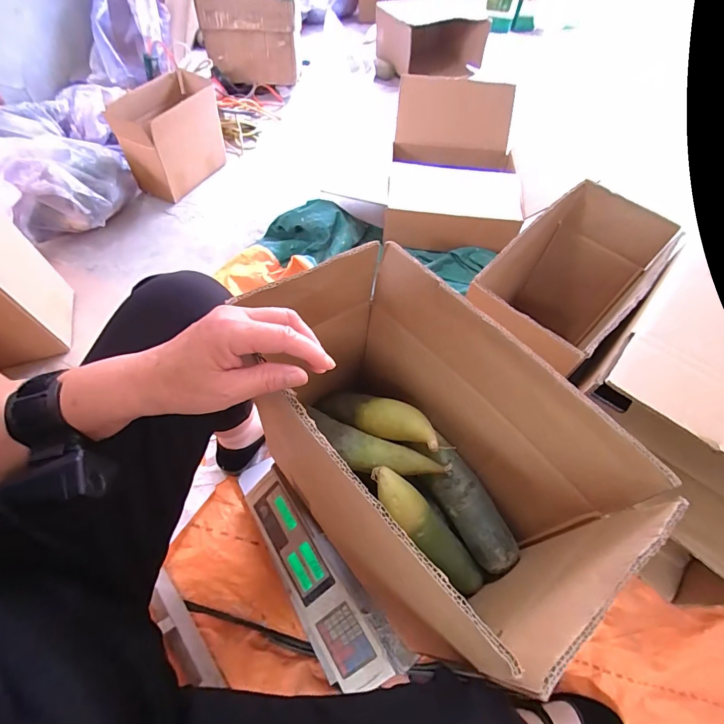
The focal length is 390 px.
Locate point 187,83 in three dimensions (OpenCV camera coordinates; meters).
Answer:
(-0.540, -0.863, 1.200)

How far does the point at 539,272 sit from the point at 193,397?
0.794 m

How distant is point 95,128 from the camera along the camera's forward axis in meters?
1.158

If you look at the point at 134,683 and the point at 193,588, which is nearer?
the point at 134,683

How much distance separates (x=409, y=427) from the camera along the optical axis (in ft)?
1.549

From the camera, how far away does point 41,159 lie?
0.963 m

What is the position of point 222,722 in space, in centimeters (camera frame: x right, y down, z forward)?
(-10.8, 27.8, 29.9)

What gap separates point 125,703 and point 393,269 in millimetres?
430

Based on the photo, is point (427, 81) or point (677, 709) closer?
point (677, 709)

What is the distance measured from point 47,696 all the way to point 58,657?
2.4 cm

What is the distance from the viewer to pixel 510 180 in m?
1.081

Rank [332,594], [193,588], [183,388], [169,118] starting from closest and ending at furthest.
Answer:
[183,388], [332,594], [193,588], [169,118]

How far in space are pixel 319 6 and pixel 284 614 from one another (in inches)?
97.04

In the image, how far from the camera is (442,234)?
1.082 metres

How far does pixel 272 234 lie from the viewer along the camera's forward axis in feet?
3.569

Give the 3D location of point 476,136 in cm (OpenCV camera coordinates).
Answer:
(36.4, -71.6, 122.9)

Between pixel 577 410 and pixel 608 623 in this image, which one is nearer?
pixel 577 410

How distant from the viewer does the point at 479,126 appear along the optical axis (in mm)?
1210

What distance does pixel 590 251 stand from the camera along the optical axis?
0.747 m

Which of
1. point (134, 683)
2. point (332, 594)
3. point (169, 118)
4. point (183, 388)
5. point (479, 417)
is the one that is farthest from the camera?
point (169, 118)

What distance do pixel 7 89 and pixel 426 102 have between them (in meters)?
1.368

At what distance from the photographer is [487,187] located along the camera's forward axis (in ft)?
3.652

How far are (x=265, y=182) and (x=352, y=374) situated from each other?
106.3 centimetres
